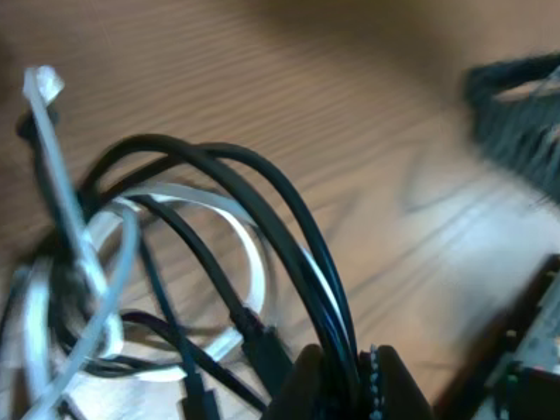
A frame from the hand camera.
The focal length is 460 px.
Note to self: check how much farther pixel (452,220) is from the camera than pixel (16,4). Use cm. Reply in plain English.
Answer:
The gap is 17.6 centimetres.
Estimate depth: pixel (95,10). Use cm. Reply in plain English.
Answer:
About 22.0 centimetres from the camera.
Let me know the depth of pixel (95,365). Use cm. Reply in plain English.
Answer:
Its depth is about 21.7 centimetres.
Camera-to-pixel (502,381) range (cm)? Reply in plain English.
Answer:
I'd estimate 36.5 centimetres.
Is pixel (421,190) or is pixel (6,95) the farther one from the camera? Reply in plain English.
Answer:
Pixel (421,190) is further away.
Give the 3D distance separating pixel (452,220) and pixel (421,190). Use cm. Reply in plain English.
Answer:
About 5.0 centimetres, straight-line.
